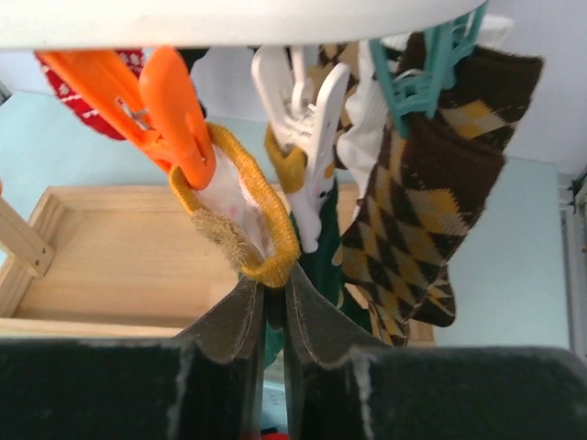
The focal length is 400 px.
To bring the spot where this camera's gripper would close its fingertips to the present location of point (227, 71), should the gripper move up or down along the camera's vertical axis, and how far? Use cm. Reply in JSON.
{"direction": "up", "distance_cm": 27.0}

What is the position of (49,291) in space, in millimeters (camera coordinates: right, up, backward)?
(-354, -105, -556)

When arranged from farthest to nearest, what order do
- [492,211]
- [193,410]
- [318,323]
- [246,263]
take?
1. [492,211]
2. [246,263]
3. [318,323]
4. [193,410]

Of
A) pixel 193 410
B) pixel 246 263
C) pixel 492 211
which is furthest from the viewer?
pixel 492 211

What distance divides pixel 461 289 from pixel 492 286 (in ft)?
0.129

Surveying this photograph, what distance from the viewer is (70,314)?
20.97 inches

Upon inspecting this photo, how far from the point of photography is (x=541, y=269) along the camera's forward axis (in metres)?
0.524

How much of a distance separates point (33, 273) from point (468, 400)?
663 millimetres

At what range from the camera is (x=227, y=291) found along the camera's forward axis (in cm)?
53.1

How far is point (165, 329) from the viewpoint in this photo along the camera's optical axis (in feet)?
1.523

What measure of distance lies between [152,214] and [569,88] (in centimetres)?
61.5

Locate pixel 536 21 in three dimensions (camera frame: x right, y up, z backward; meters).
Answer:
(0.285, 0.234, -0.473)

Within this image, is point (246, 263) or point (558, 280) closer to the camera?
point (246, 263)

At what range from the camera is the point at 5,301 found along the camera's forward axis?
52.1 centimetres

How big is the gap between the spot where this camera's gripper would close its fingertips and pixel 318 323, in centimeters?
6.5

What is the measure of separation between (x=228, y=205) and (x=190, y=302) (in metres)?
0.444

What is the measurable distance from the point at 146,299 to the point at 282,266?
476 mm

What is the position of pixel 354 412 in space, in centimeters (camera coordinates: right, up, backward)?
(0.5, -1.6, -3.2)

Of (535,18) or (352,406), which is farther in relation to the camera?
(535,18)

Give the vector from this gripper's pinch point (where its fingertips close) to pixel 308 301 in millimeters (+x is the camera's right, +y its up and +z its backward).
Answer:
(11, -3, 51)

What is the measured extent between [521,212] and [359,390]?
632 mm

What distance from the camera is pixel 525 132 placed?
0.593m

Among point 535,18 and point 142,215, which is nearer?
point 535,18

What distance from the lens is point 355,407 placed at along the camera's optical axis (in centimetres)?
3.2

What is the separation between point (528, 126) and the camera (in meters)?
0.584

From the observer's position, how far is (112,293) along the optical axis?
21.49 inches

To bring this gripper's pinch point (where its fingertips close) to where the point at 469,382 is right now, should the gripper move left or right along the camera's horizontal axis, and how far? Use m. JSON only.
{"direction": "right", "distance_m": 0.022}
